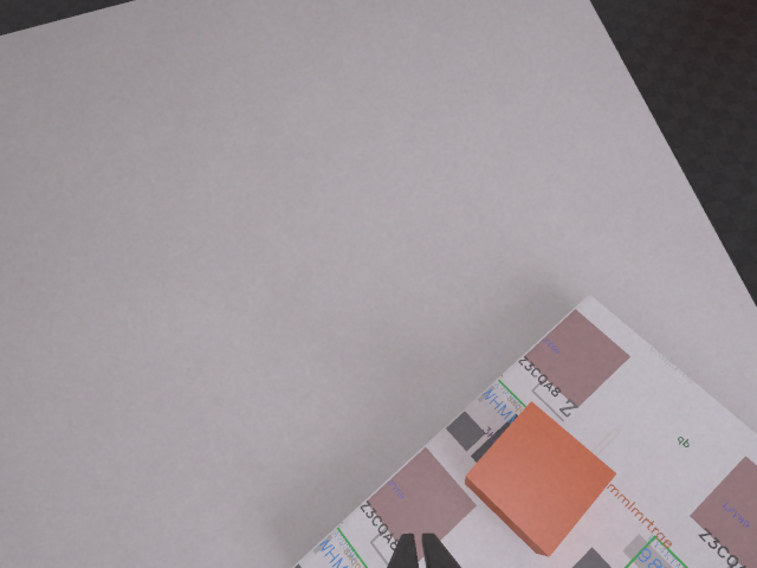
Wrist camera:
To bring the tool in line with the block, nudge it right.
In the tool frame, the book is offset from the fingertips by 115 millimetres to the right, 5 millimetres up and 124 millimetres forward.
Distance from the fingertips to the spot at pixel [425, 28]: 407 millimetres.
The left/right displacement of the spot at pixel [518, 262] relative to the tool tip is 79 millimetres to the right.
